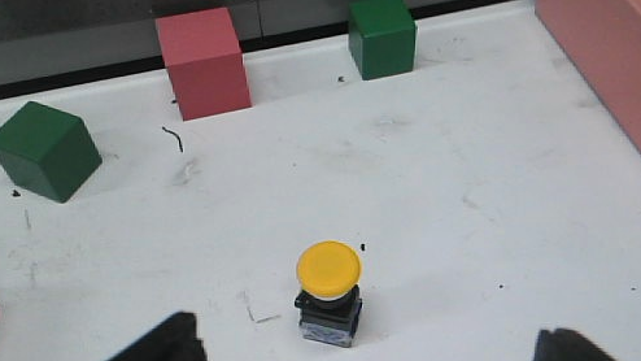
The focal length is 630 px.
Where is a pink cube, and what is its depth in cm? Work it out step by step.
Pixel: (200, 43)
Edge pixels: (193, 13), (215, 114)
Size in pixels = sqrt((215 - 193)^2 + (114 - 13)^2) = 103 px
Actual size ≈ 8.1 cm
Depth = focal length * actual size / size in pixels = 630 * 8.1 / 103 = 49.5 cm
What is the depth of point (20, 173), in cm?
47.1
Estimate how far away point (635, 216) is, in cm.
49.0
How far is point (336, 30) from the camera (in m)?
0.606
